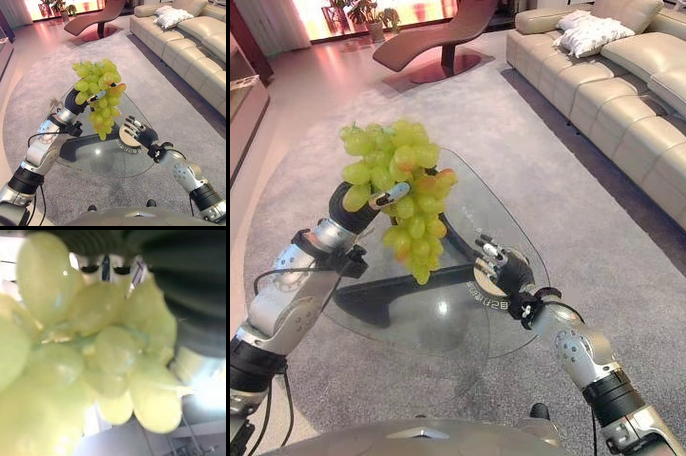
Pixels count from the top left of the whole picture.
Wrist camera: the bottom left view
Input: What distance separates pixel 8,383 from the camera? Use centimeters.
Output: 6.6
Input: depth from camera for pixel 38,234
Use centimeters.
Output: 6.5
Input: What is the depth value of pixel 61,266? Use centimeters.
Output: 6.9
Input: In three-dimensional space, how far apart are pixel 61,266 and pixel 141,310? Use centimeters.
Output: 4.2
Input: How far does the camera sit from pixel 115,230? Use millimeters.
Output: 58
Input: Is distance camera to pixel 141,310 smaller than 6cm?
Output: nope
